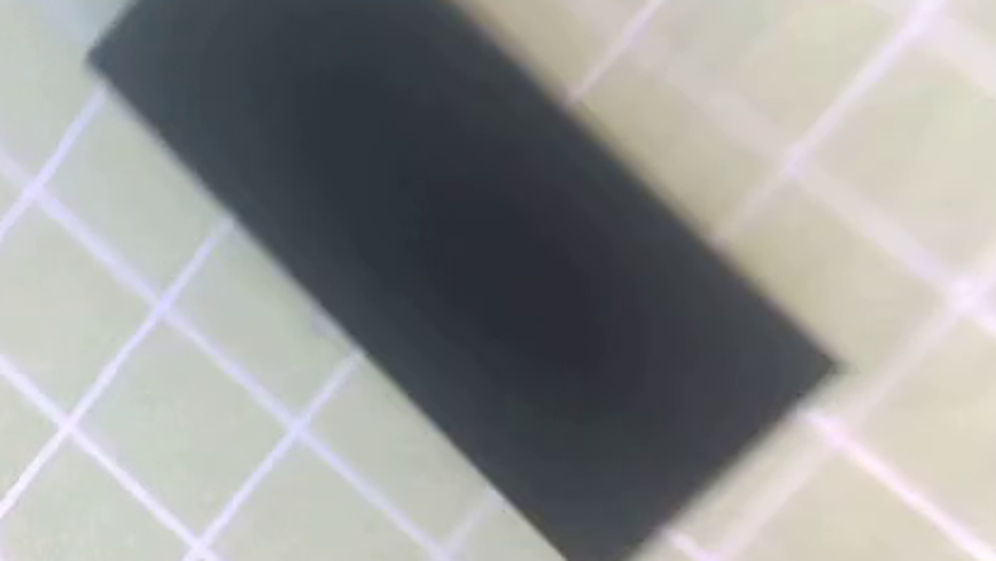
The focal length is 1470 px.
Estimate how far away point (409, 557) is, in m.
0.375
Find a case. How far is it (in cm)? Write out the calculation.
Location: (472, 212)
Edge pixels: (338, 323), (559, 102)
Size in pixels = sqrt((559 - 338)^2 + (323 - 102)^2) = 313 px
Actual size ≈ 6.7 cm
Distance from the camera = focal length * actual size / size in pixels = 1470 * 6.7 / 313 = 31.5 cm
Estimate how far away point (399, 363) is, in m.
0.328
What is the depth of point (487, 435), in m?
0.323
